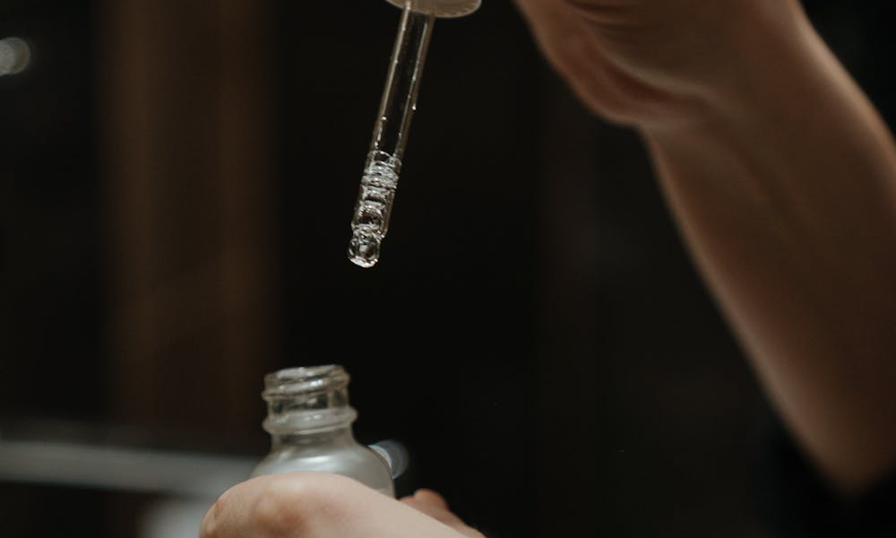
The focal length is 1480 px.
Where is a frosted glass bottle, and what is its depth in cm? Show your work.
Pixel: (316, 428)
Edges: (268, 374), (388, 494)
Size in pixels = sqrt((388 - 268)**2 + (494 - 374)**2) = 170 px
True size ~ 3.8 cm
Distance = focal length * true size / size in pixels = 1480 * 3.8 / 170 = 33.1 cm
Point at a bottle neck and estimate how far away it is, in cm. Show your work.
Pixel: (314, 438)
Edges: (271, 440), (354, 435)
Size in pixels = sqrt((354 - 271)**2 + (440 - 435)**2) = 83 px
True size ~ 1.9 cm
Distance = focal length * true size / size in pixels = 1480 * 1.9 / 83 = 33.9 cm
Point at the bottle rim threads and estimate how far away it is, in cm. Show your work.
Pixel: (307, 400)
Edges: (268, 404), (348, 394)
Size in pixels = sqrt((348 - 268)**2 + (404 - 394)**2) = 81 px
True size ~ 1.8 cm
Distance = focal length * true size / size in pixels = 1480 * 1.8 / 81 = 32.9 cm
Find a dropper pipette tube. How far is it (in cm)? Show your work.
Pixel: (390, 137)
Edges: (361, 266), (418, 12)
Size in pixels = sqrt((418 - 361)**2 + (266 - 12)**2) = 260 px
True size ~ 6.0 cm
Distance = focal length * true size / size in pixels = 1480 * 6.0 / 260 = 34.2 cm
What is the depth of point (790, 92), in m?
0.417
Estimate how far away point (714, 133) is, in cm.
43.1
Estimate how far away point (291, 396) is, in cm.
32.9
